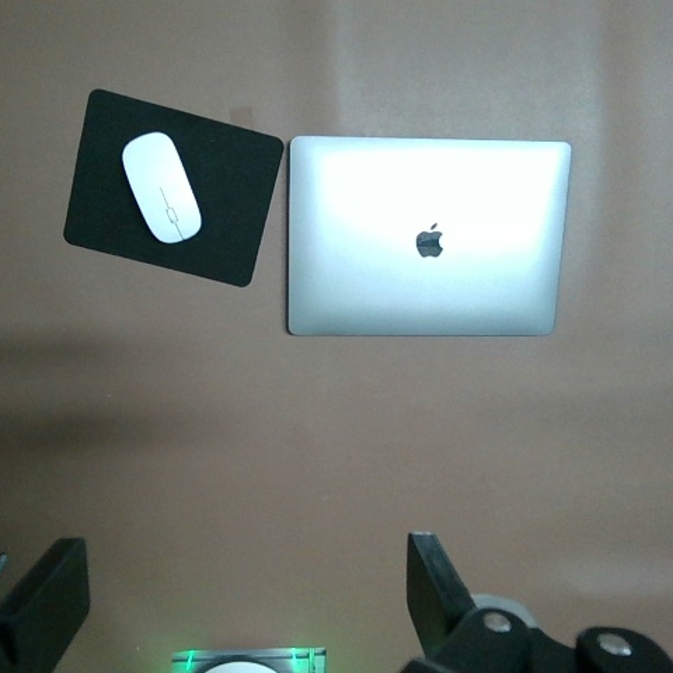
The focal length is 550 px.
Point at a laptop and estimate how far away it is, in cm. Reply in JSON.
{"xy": [422, 237], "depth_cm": 59.0}
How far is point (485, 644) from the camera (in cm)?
9.8
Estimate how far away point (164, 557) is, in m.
0.66
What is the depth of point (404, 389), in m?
0.63
